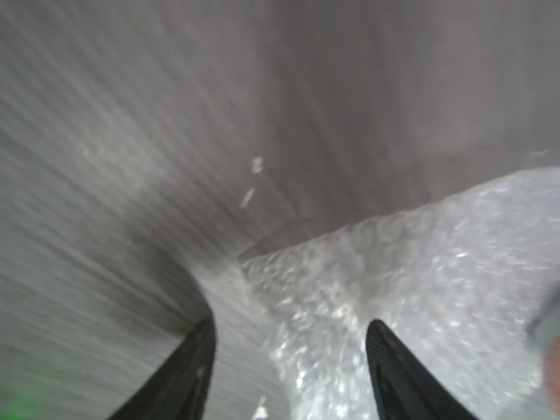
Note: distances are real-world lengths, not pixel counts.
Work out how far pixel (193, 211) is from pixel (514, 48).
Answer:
In the real scene, pixel (193, 211) and pixel (514, 48) are separated by 4.9 in, point to point.
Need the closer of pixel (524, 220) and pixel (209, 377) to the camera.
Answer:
Comparing pixel (524, 220) and pixel (209, 377), the smaller distance from the camera belongs to pixel (209, 377).
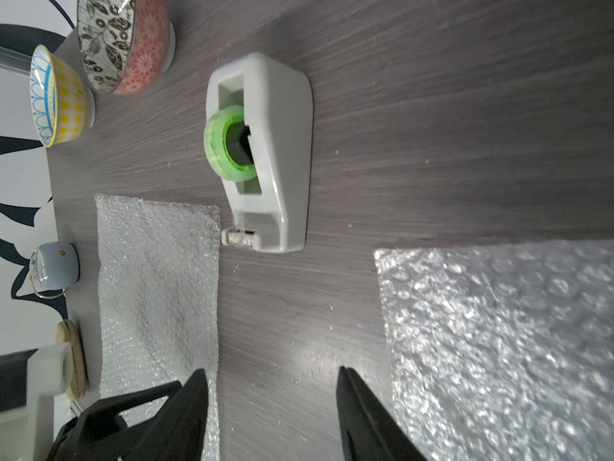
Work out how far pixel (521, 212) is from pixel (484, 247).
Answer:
In the real scene, pixel (521, 212) and pixel (484, 247) are separated by 0.8 in, point to point.
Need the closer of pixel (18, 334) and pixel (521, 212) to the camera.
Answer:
Comparing pixel (18, 334) and pixel (521, 212), the smaller distance from the camera belongs to pixel (521, 212).
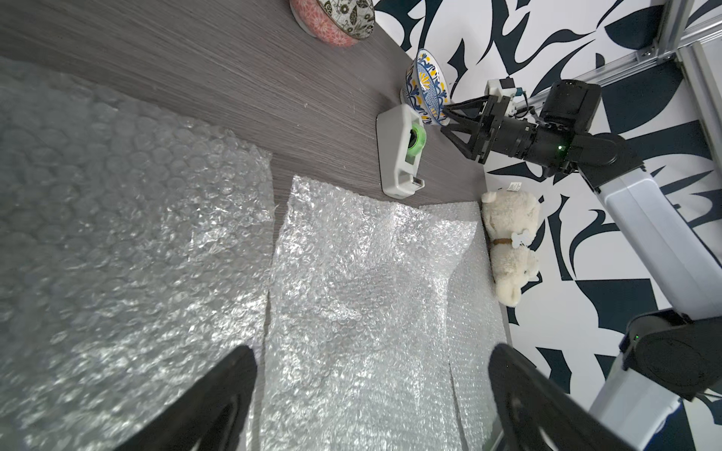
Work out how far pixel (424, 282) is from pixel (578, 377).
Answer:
In the real scene, pixel (424, 282) and pixel (578, 377) are separated by 22.7 in, point to point.
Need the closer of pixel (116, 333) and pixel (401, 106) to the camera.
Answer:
Comparing pixel (116, 333) and pixel (401, 106), the smaller distance from the camera belongs to pixel (116, 333).
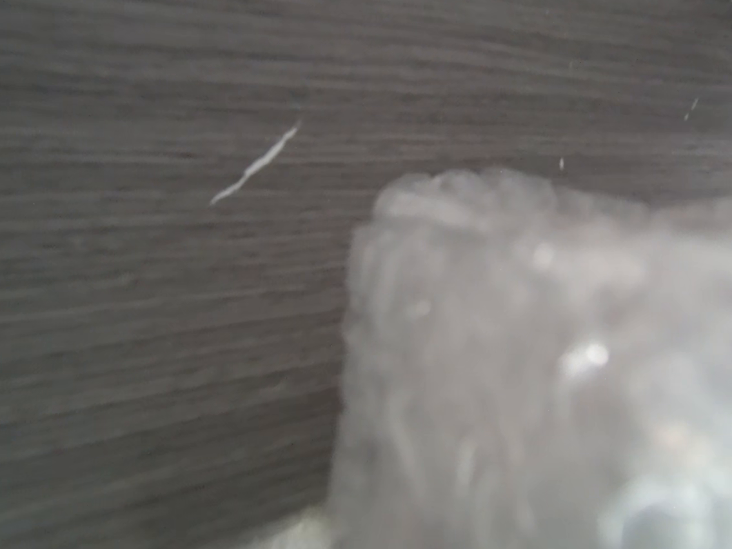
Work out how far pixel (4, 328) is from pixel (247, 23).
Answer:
In the real scene, pixel (4, 328) and pixel (247, 23) are separated by 2.7 in, point to point.
